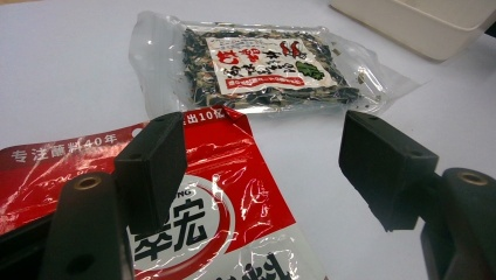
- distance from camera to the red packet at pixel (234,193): 7 in
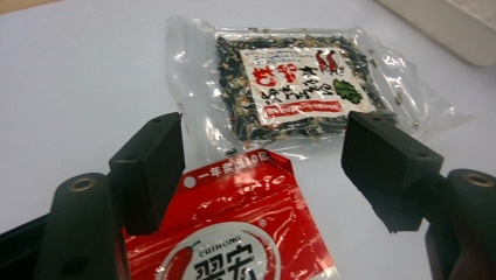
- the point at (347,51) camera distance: 12 in
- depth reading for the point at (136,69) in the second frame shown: 10 in
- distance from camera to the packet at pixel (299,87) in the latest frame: 10 in
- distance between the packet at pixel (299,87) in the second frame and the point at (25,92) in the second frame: 10 in
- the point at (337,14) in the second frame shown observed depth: 14 in
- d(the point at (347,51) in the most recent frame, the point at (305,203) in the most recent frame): 8 in
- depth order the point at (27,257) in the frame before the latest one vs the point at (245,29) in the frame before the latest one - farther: The point at (245,29) in the frame before the latest one
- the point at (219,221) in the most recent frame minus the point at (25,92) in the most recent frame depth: -2 in
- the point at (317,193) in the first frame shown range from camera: 7 in
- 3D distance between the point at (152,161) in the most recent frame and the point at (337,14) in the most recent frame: 15 in
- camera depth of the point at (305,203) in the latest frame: 8 in
